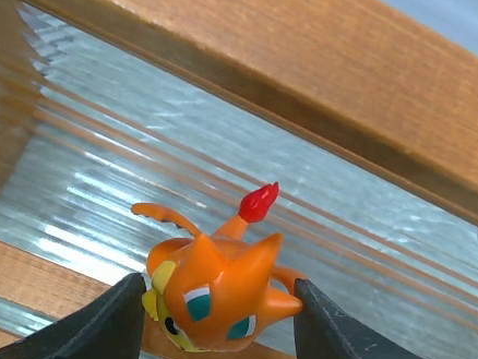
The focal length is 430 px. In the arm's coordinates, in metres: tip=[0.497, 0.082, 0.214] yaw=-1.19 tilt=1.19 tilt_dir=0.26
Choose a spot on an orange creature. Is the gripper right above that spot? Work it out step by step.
Orange creature: pixel (213, 298)
Where the gripper would land: (222, 287)
Gap right in the picture ≈ -0.009 m
Gap up in the picture ≈ -0.008 m
Picture right, in the arm's axes = (cos(yaw), sin(yaw)) = (cos(-1.19), sin(-1.19)) = (0.372, -0.928)
Picture up, in the arm's axes = (-sin(yaw), cos(yaw)) = (0.928, 0.372)
Move = gap right × picture right + gap up × picture up = -0.009 × (0.372, -0.928) + (-0.008) × (0.928, 0.372) = (-0.011, 0.005) m
New position = tip + move = (0.497, 0.082) + (-0.011, 0.005) = (0.486, 0.087) m
Distance to move = √((-0.011)² + 0.005²) = 0.012 m
Lined up (within 0.02 m)? 0.012 < 0.02, so yes
